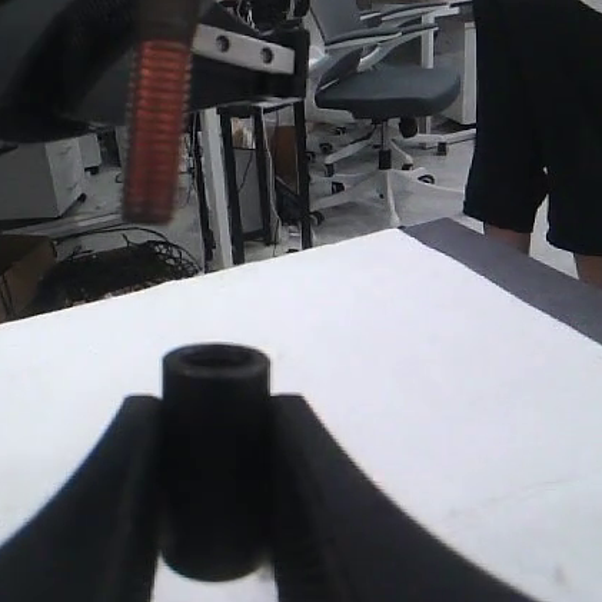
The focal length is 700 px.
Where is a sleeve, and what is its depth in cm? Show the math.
Pixel: (216, 443)
Opposite edges: (215, 343), (215, 581)
Size in the image = 581 - 343 = 238 px
Real size ≈ 3.6 cm
Distance from the camera = focal length * real size / size in the image = 700 * 3.6 / 238 = 10.6 cm
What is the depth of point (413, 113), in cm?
234.1
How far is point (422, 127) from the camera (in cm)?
327.5
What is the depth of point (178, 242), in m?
2.641
